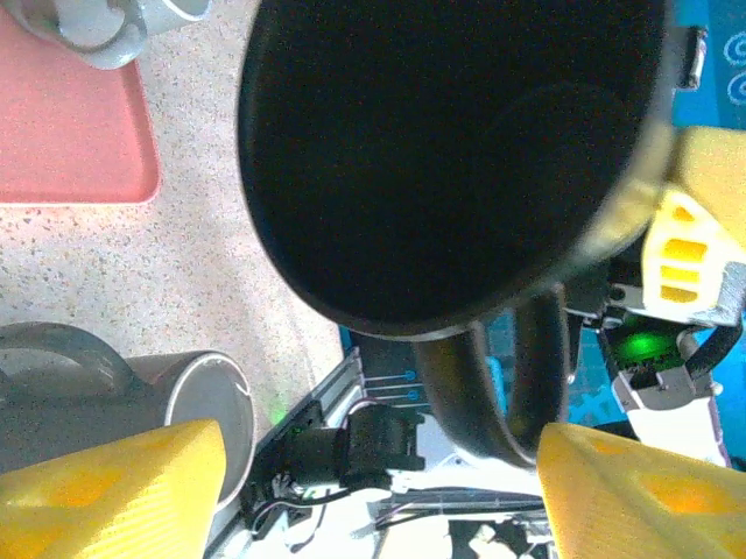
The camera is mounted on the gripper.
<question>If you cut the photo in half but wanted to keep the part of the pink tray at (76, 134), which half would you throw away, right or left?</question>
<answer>Right</answer>
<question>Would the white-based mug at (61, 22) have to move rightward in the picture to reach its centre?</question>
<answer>Yes</answer>
